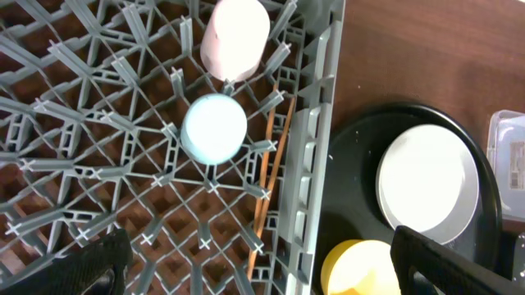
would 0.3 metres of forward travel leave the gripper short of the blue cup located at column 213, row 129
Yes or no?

no

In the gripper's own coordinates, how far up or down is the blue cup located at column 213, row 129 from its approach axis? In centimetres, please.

It's 2 centimetres down.

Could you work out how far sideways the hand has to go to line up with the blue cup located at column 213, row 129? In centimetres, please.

That's 5 centimetres to the left.

